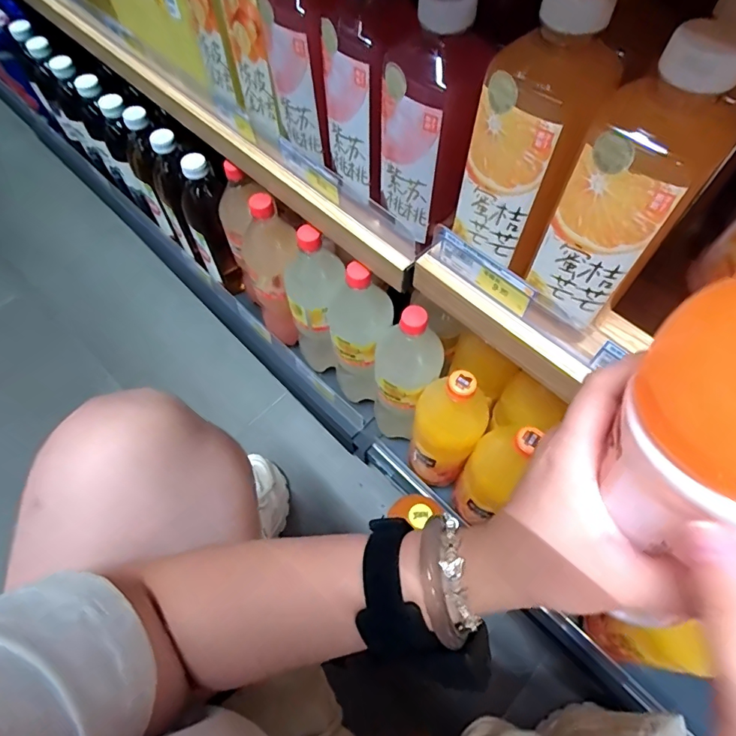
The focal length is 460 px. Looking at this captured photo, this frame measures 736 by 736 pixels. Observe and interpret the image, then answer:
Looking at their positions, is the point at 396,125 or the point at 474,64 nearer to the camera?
the point at 474,64

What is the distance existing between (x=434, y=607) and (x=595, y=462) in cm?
10.7

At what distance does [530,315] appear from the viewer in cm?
40.3

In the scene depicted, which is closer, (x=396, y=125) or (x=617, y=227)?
(x=617, y=227)

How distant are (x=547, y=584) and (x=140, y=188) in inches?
37.06

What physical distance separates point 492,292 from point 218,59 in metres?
0.414

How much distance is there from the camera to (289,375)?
2.526 ft

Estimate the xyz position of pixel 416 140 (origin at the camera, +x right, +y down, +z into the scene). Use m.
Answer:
(0.039, -0.183, 0.371)

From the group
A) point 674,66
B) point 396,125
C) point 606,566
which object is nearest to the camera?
point 606,566

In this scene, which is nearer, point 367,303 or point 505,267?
point 505,267

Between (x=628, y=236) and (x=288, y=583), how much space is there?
0.298m

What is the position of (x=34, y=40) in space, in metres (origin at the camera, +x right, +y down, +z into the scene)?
(-0.648, -0.637, 0.901)

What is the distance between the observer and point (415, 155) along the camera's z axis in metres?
0.384

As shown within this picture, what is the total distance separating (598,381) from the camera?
8.28 inches

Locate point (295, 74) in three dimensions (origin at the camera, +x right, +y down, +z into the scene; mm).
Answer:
(-69, -278, 438)

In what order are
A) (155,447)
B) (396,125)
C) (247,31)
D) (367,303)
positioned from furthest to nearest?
(367,303)
(247,31)
(396,125)
(155,447)

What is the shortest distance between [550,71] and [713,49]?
84 millimetres

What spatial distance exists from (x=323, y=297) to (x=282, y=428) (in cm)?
32.0

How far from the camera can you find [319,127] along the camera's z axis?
1.544 ft

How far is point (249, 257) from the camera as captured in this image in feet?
2.227

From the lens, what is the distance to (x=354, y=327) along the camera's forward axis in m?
0.614

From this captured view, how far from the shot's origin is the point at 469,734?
420mm

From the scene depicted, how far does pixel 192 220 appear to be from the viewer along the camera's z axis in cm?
77.2
